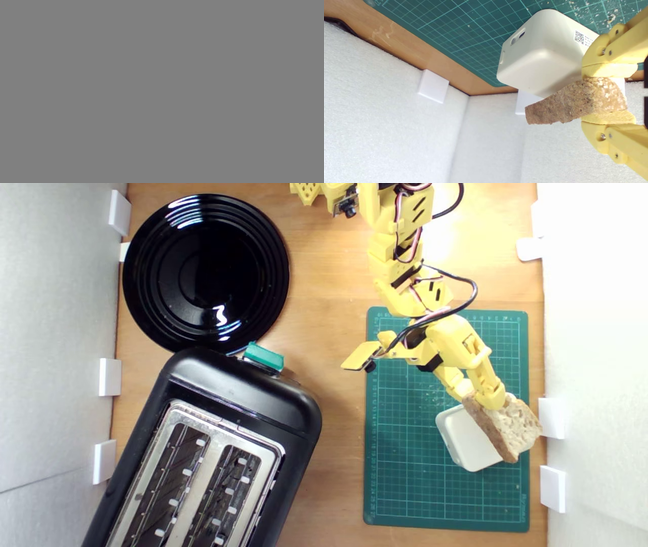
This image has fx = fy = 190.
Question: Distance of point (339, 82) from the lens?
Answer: 34.8 centimetres

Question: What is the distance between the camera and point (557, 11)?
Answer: 21.7 centimetres

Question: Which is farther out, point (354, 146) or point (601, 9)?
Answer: point (354, 146)

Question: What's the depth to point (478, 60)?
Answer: 36.7 centimetres

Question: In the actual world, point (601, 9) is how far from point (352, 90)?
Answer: 41.6 centimetres

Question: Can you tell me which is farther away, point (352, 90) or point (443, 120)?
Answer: point (443, 120)

